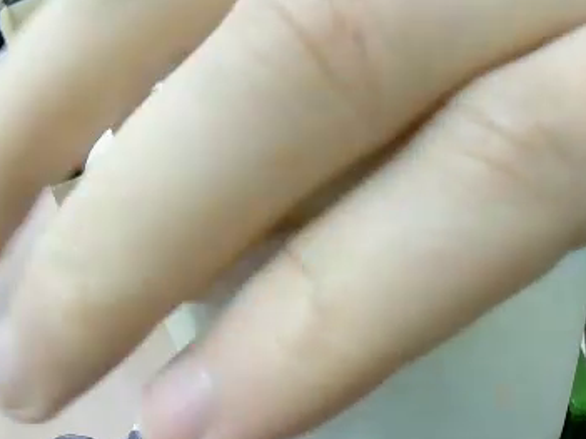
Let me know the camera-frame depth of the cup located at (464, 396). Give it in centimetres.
That's 9.3 cm.
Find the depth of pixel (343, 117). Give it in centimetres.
The camera is 7.3 cm from pixel (343, 117).
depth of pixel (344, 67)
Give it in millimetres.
I'd say 70 mm.
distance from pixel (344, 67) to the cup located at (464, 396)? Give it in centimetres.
Close to 5.7 cm.
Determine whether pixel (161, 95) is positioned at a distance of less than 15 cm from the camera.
yes
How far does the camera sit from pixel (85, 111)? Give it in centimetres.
Maybe 8.7 cm.
